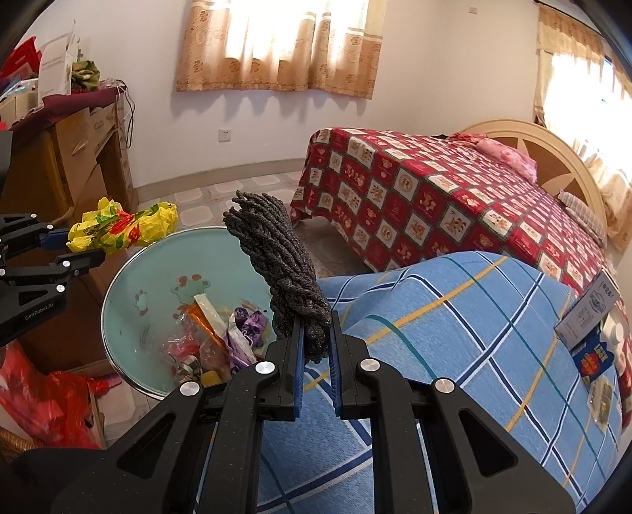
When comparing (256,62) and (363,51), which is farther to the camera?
(363,51)

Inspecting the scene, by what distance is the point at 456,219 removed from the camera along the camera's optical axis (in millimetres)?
583

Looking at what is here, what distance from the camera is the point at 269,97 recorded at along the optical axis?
1414 mm

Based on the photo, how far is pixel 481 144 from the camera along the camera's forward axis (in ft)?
5.03

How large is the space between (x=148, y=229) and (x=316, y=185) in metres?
0.96

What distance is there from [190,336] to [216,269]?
10.8cm

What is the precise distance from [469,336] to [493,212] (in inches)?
19.62

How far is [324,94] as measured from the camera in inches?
63.17

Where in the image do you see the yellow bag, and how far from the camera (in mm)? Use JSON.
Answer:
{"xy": [122, 229], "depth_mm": 157}

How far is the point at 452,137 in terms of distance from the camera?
1711 millimetres

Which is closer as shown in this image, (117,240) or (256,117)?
(117,240)

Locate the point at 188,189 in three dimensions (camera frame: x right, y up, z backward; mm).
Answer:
(-893, 475, -1514)

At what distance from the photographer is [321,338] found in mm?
110

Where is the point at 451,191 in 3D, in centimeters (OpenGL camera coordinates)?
(36.9, 17.9, -58.0)

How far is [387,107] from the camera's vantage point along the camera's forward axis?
2.01 metres

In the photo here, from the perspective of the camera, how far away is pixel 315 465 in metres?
0.11

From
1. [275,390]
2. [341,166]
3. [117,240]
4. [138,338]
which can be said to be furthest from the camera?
[341,166]

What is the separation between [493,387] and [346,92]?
2.05 meters
